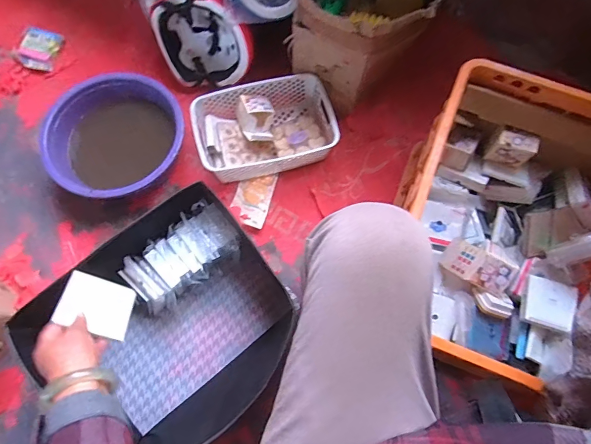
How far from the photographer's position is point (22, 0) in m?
1.005

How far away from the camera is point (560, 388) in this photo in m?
0.456

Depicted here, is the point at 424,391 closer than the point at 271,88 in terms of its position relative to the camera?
Yes

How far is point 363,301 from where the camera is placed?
13.08 inches

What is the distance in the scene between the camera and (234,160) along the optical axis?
843 millimetres

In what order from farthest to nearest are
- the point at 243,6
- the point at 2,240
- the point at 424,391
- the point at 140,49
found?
the point at 140,49
the point at 2,240
the point at 243,6
the point at 424,391

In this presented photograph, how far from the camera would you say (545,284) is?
27.31 inches

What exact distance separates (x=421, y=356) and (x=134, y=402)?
0.628 m

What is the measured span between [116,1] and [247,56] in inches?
19.20

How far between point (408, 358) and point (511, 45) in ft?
3.135

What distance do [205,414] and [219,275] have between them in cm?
27.0

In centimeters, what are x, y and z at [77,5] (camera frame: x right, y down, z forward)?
(-58.9, -58.5, 101.2)

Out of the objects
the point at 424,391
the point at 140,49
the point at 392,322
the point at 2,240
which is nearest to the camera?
the point at 392,322

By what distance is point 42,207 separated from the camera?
34.50 inches

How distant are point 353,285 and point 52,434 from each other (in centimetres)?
31.8

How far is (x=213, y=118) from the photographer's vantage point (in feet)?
2.867

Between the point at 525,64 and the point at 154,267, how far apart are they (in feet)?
3.474

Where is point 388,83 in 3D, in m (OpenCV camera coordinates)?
(0.238, -0.355, 0.958)

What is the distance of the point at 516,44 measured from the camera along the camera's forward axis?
3.151 ft

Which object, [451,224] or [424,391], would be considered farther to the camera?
[451,224]

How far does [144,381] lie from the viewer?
75.8 centimetres

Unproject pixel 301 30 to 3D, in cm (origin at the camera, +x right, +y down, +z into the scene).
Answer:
(1.2, -39.1, 76.7)

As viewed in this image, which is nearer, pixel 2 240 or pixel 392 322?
pixel 392 322
